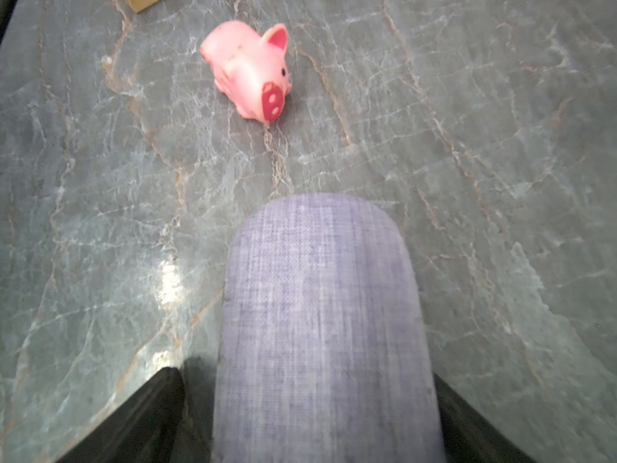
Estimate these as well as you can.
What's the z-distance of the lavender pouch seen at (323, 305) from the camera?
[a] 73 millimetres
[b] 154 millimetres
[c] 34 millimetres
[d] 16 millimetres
[a] 73 millimetres
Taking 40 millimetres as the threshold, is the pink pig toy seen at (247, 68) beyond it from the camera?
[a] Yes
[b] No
[a] Yes
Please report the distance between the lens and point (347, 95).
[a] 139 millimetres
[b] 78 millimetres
[a] 139 millimetres
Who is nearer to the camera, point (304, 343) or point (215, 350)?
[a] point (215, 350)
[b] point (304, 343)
[b] point (304, 343)
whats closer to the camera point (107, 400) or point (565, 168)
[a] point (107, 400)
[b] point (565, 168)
[a] point (107, 400)
